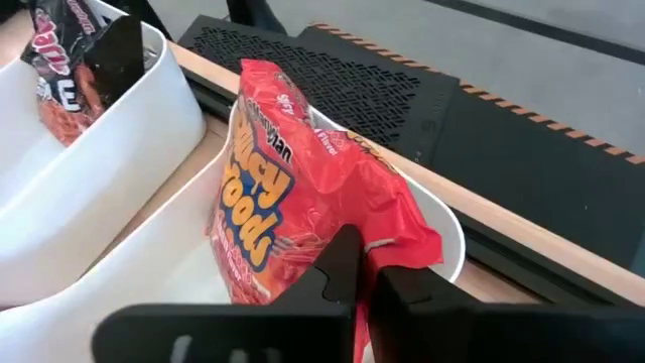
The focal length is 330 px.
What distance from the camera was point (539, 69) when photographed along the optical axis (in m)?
1.288

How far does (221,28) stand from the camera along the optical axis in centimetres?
71.6

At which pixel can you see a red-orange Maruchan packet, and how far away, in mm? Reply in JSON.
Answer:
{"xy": [282, 202], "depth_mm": 128}

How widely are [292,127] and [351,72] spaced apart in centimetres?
53.9

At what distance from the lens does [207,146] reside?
262mm

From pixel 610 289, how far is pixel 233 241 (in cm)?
20.2

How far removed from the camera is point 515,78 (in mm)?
1279

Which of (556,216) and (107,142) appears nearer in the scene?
(107,142)

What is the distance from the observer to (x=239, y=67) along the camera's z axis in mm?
656

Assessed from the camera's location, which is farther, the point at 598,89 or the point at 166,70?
the point at 598,89

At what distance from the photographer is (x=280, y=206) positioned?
0.423 ft

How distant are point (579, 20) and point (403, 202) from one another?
1.805m

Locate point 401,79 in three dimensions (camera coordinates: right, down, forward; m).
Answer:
(0.141, -0.196, 0.612)

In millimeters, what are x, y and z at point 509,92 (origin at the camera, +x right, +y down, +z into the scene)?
(710, -354, 1254)

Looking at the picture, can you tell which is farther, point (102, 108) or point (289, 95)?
point (102, 108)

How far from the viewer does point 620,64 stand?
1.268 meters

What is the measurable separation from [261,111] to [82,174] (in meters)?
0.131

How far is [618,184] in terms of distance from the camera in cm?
105.9
